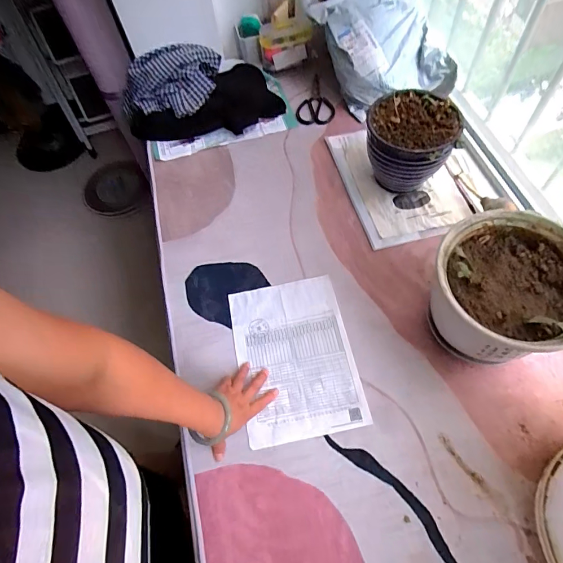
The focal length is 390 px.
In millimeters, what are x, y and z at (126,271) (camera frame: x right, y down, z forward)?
(-824, -56, 2065)

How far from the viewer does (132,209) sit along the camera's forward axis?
6.066 feet

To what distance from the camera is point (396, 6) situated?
964 millimetres

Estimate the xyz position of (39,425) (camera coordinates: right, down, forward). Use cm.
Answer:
(-14.7, 8.7, 23.6)

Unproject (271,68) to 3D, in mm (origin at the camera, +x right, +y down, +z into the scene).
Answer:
(-29, -590, 1076)

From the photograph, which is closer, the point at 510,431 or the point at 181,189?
the point at 510,431

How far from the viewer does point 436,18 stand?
99.4cm

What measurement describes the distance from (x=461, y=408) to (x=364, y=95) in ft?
2.497

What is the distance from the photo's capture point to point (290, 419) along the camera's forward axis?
65.7 cm

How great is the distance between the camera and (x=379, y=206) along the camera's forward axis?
0.854 m

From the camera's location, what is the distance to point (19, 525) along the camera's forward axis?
0.203 meters

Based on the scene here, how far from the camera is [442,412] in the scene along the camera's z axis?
25.68 inches

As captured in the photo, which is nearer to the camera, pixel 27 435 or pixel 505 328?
pixel 27 435

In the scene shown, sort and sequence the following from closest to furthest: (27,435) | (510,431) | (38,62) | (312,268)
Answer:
(27,435)
(510,431)
(312,268)
(38,62)

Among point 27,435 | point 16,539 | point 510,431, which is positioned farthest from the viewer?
point 510,431

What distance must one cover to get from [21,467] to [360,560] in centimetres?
53.0

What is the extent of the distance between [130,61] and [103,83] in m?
0.156

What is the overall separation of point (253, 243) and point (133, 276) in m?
1.438

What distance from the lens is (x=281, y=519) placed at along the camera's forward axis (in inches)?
23.40

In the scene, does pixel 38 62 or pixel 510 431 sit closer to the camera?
pixel 510 431

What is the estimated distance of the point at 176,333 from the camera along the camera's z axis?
0.755 metres

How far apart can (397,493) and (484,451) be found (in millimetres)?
158

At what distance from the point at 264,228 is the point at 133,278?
145.2 cm
